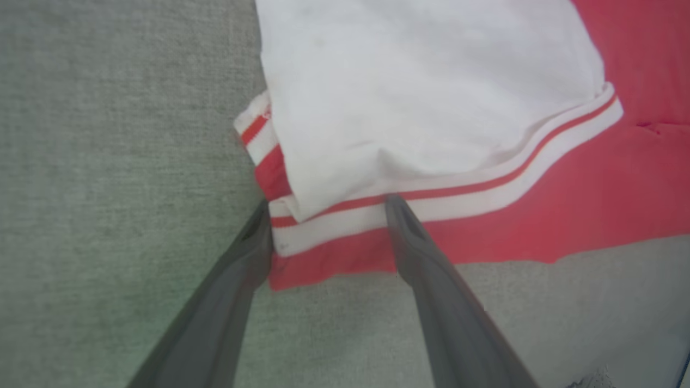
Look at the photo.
* **the white sleeve at (421,79) depth from viewpoint:** 0.106m
* **d(the white sleeve at (421,79), pixel (450,183)):** 0.046m
* **distance from camera to pixel (258,351):** 0.107m
* **pixel (569,135) camera range:** 0.133m
* **pixel (608,22) to pixel (258,351) straight line:** 0.246m
* **straight-line distance pixel (432,37) to pixel (133,82):** 0.109m
* **pixel (450,183) depth value:** 0.117m
